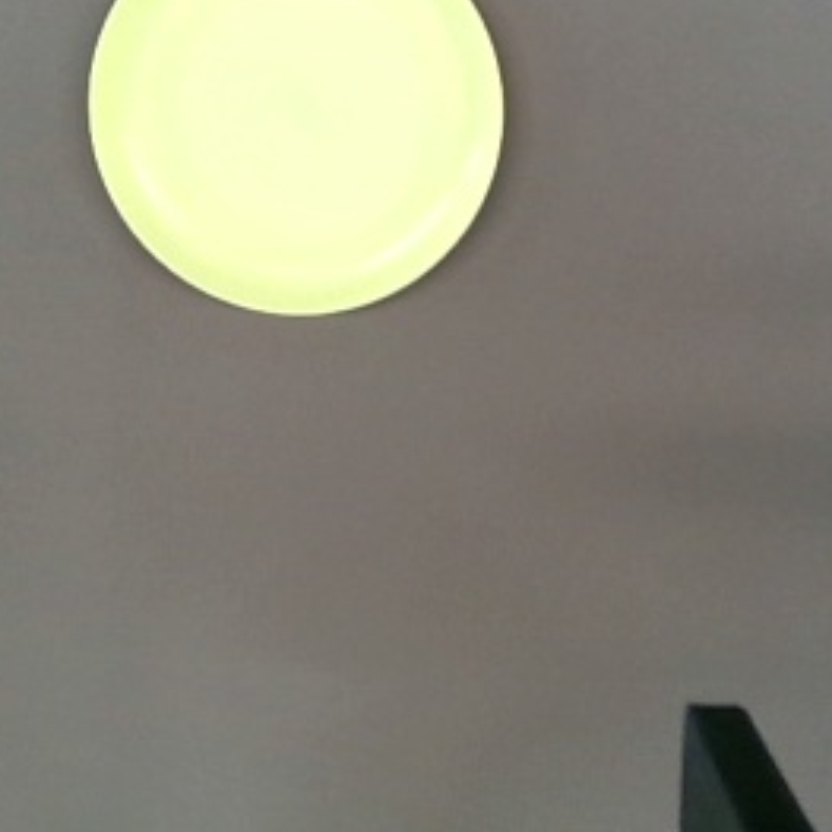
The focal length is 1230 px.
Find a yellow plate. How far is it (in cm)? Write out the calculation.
Pixel: (298, 112)
Opposite edges: (90, 109), (501, 109)
Size in the image = 501 − 90 = 411 px
Physical size ≈ 18.5 cm
Depth = focal length × physical size ÷ size in the image = 1230 × 18.5 ÷ 411 = 55.4 cm
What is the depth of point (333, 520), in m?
0.614
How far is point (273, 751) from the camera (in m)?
0.647
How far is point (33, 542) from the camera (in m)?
0.616
